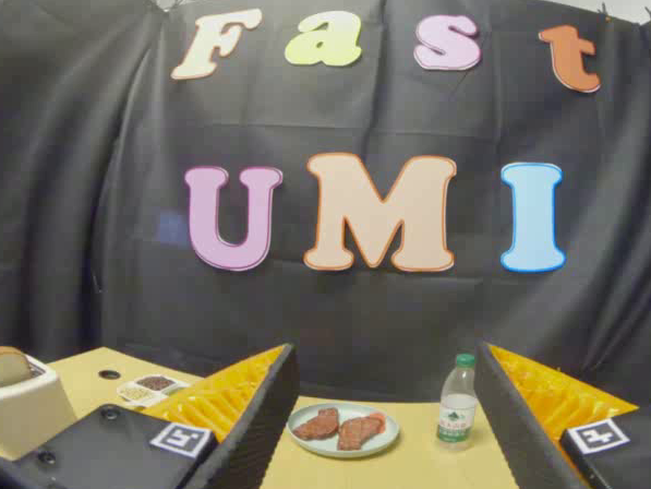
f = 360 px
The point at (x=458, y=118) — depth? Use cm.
80.7
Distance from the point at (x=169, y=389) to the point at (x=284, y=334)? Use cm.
34.8
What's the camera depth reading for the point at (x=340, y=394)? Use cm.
87.1
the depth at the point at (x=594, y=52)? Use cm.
70.5
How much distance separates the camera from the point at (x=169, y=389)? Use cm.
67.5
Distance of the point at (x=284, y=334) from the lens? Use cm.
90.6
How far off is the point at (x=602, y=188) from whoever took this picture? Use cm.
71.5
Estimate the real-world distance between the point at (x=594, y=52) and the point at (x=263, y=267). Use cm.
122.7
